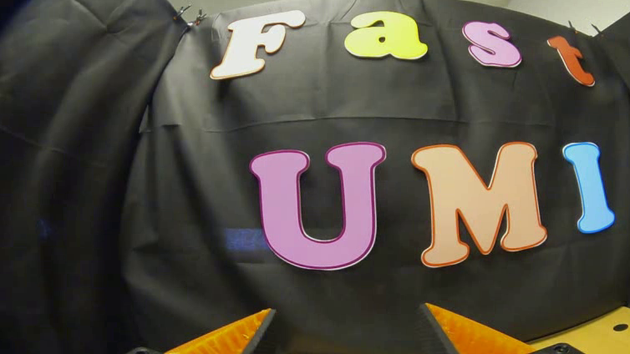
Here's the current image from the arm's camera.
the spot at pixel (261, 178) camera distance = 61.1 centimeters
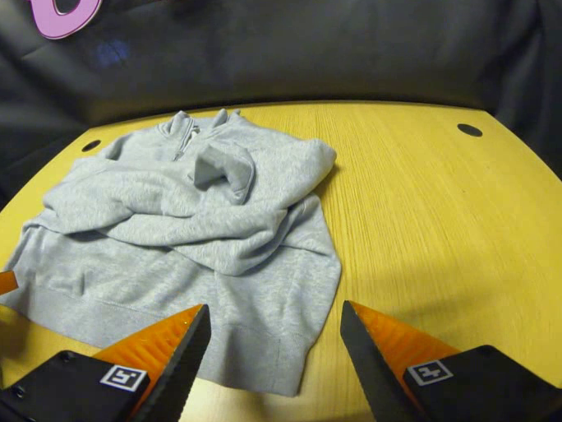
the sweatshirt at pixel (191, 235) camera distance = 24.2 centimeters
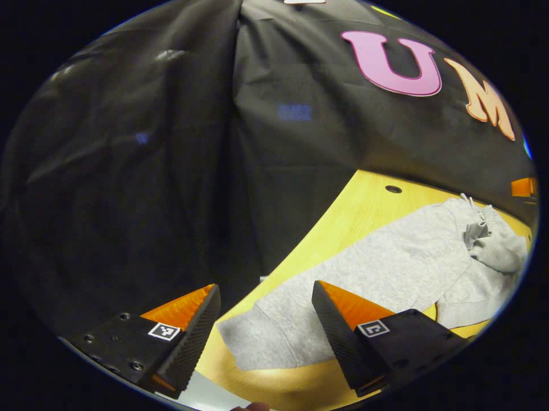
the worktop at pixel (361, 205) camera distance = 38.0 centimeters
